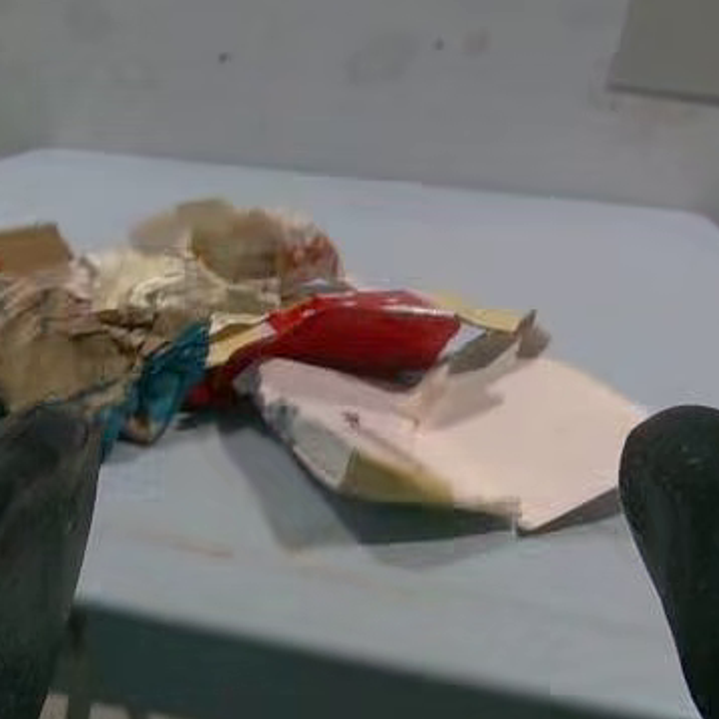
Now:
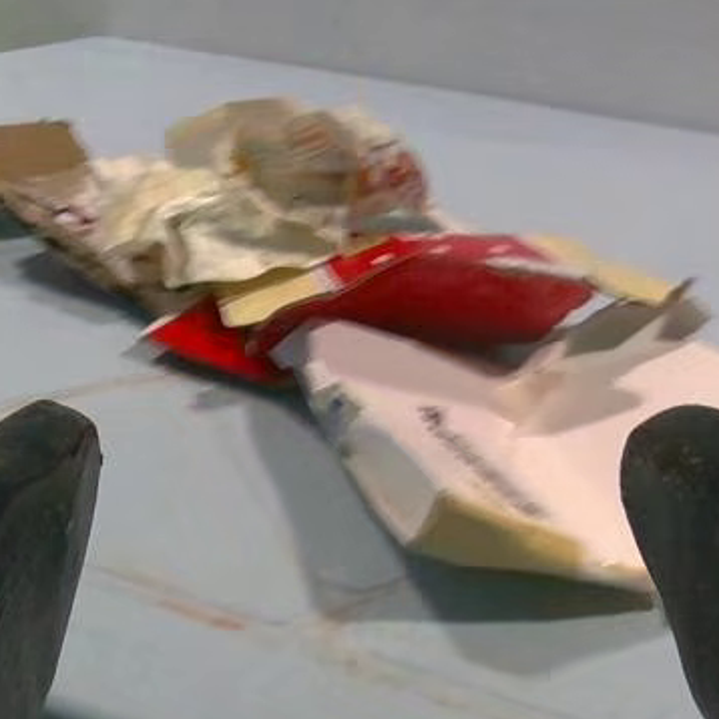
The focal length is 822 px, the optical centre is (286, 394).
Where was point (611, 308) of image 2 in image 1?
[481, 338]
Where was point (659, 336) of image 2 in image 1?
[517, 355]
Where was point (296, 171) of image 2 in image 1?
[238, 254]
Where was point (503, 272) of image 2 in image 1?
[395, 315]
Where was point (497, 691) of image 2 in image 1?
[404, 579]
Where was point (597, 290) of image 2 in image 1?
[466, 323]
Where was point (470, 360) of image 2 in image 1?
[380, 382]
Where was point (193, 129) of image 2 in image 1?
[154, 226]
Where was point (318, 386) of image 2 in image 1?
[267, 401]
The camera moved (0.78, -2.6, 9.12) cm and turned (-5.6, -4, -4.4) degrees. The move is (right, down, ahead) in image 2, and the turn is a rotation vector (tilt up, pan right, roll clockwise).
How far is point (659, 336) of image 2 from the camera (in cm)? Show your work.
Same point in image 1: (517, 355)
Lens distortion: small
With the camera's turn undone = (517, 355) rotated by (5.6, 4, 4.4) degrees = (588, 293)
Disparity in x = 588 - 659 = -71 px
Pixels from centre = 588 - 286 = 302 px
Depth = (focal length * move right - pixels from centre * move ahead) / disparity = (822 * 0.78 - 302 * 9.12) / (-71) = (641.16 - 2754.24) / (-71) = -2113.08 / (-71) = 29.8 cm
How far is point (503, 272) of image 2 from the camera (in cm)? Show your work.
Same point in image 1: (395, 315)
Lens distortion: small
With the camera's turn undone = (395, 315) rotated by (5.6, 4, 4.4) degrees = (465, 243)
Disparity in x = 465 - 503 = -38 px
Pixels from centre = 465 - 286 = 179 px
Depth = (focal length * move right - pixels from centre * move ahead) / disparity = (822 * 0.78 - 179 * 9.12) / (-38) = (641.16 - 1632.48) / (-38) = -991.32 / (-38) = 26.1 cm
